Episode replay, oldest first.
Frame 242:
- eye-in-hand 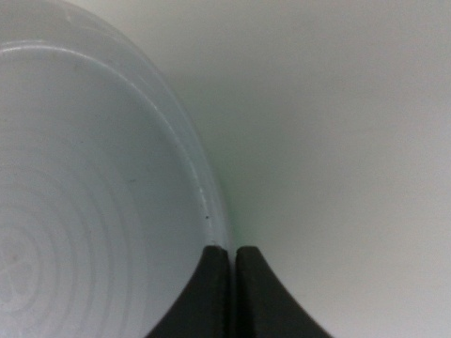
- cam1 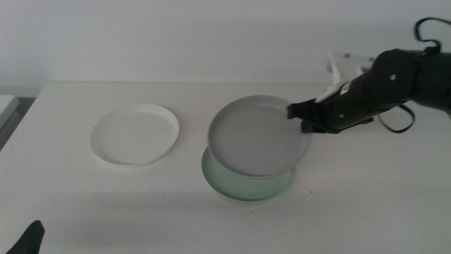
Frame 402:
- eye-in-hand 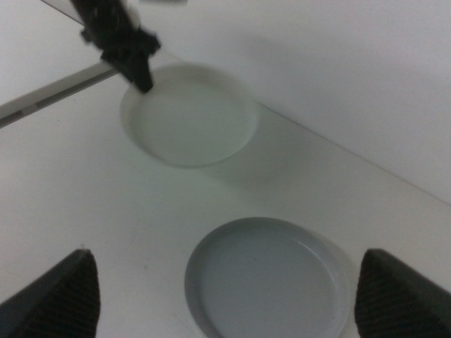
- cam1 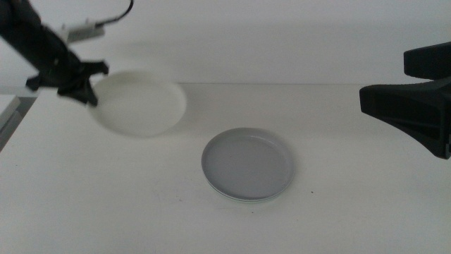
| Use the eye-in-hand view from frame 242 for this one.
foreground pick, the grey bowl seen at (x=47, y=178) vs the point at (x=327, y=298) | the grey bowl seen at (x=47, y=178) |
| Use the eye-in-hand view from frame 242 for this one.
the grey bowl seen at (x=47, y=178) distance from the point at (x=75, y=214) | 0.7 inches |
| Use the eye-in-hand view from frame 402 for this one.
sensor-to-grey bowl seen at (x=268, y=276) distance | 20.1 inches |
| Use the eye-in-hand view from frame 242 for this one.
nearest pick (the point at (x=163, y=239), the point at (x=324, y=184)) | the point at (x=163, y=239) |
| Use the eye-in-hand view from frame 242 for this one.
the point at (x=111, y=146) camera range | 5.8 inches |
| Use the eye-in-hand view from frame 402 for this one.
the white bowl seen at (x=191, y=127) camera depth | 22.7 inches |
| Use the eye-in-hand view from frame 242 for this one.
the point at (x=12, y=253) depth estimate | 6.1 inches |
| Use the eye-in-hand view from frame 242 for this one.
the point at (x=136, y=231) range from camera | 5.8 inches |
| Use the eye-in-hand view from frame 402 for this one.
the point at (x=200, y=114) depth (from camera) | 23.1 inches |
